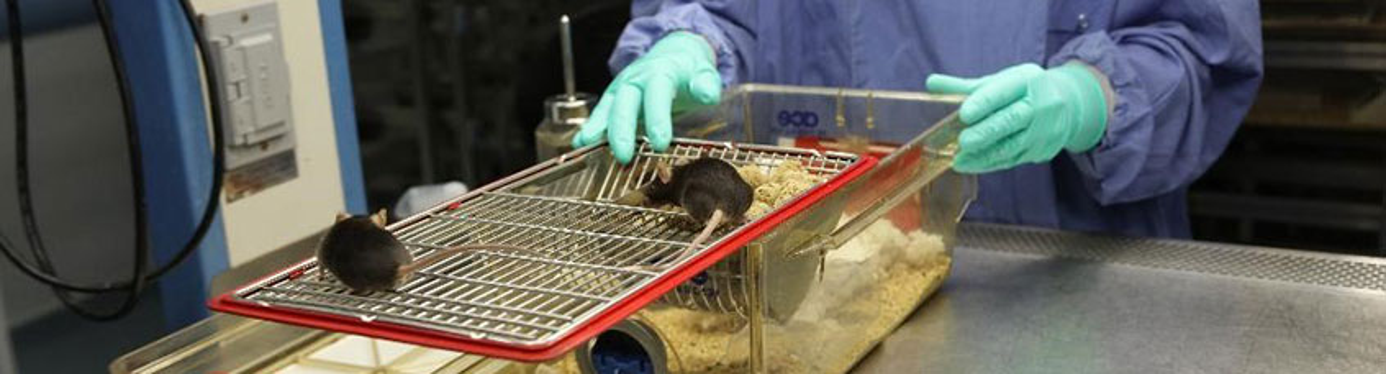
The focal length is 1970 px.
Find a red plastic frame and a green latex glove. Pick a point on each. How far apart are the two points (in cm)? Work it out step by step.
Red plastic frame: at (577, 333), depth ≈ 111.0 cm
Green latex glove: at (1026, 115), depth ≈ 167.7 cm
Offset in the image plane ≈ 37.7 cm
Depth offset = 167.7 − 111.0 = 56.7 cm
Distance = √(offset in the image plane² + depth offset²) = √(37.7² + 56.7²) = 68.1 cm
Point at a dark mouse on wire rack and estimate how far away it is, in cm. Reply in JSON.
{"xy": [377, 253], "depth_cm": 119.8}
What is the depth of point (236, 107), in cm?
168.3
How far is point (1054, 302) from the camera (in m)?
1.630
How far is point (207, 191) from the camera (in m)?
1.690
